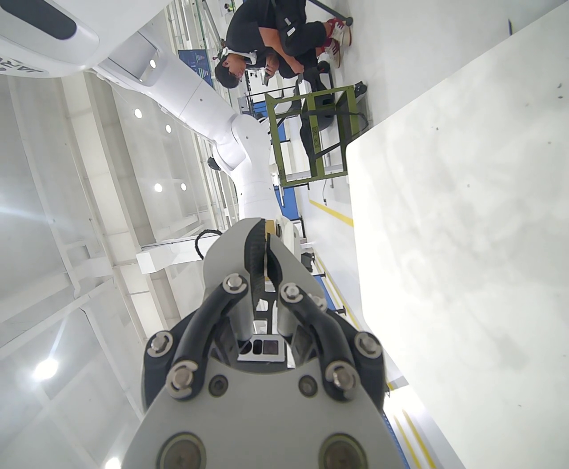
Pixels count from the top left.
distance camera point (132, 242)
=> 3.60 metres
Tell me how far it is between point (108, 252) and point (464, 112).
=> 4.53 metres
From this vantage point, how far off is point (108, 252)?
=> 3.59 metres
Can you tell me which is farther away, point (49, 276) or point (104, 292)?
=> point (104, 292)
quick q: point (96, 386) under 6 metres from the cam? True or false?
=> true
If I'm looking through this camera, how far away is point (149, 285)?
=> 3.80 metres
